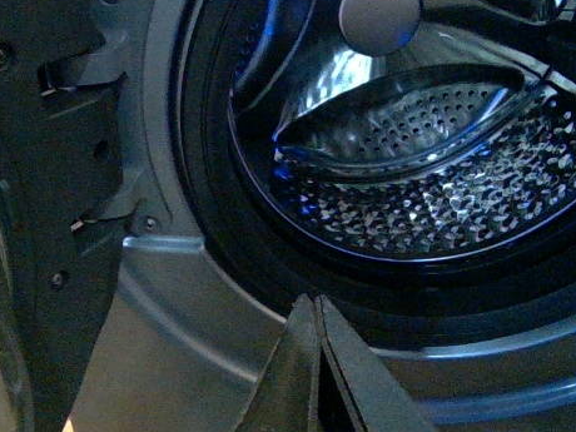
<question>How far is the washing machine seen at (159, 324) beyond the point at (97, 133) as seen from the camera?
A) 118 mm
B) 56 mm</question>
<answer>A)</answer>
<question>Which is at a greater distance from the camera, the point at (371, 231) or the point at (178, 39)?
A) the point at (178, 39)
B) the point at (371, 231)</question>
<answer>B)</answer>
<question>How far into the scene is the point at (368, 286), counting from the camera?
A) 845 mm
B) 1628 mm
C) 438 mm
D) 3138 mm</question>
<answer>C)</answer>
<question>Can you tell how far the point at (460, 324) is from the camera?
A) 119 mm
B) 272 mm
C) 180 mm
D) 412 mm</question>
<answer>D)</answer>
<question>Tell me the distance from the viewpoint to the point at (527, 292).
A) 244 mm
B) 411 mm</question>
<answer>B)</answer>
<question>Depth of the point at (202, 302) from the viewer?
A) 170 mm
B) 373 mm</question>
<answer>B)</answer>
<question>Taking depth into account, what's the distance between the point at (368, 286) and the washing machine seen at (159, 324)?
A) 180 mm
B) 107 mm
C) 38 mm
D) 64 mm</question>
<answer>A)</answer>
